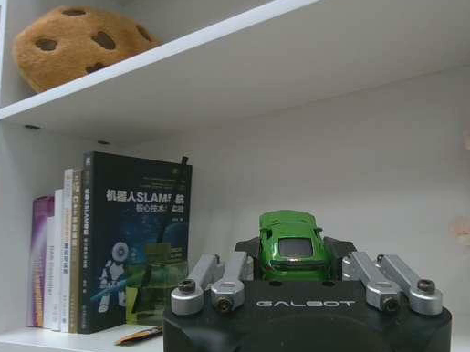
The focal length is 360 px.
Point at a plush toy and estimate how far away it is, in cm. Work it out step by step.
Pixel: (72, 42)
Edge pixels: (16, 63), (128, 18)
Size in pixels = sqrt((128 - 16)^2 + (63 - 18)^2) = 121 px
Actual size ≈ 21.1 cm
Distance = focal length * actual size / size in pixels = 360 * 21.1 / 121 = 62.8 cm
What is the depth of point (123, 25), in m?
0.649
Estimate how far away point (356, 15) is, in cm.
35.2
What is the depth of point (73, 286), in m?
0.510
